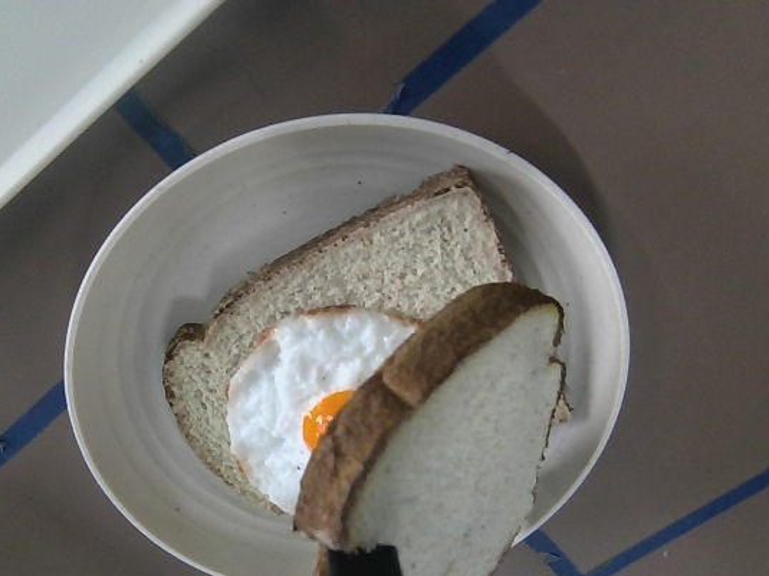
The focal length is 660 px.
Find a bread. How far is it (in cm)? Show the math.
Position in the image: (426, 467)
Edges: (382, 542), (546, 296)
Size in the image = √((546 - 382)² + (542 - 296)²) = 296 px
Physical size ≈ 7.0 cm
Depth = focal length · physical size / size in the image = 660 · 7.0 / 296 = 15.6 cm
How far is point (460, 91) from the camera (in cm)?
21.5
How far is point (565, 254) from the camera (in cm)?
22.5
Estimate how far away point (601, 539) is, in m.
0.313
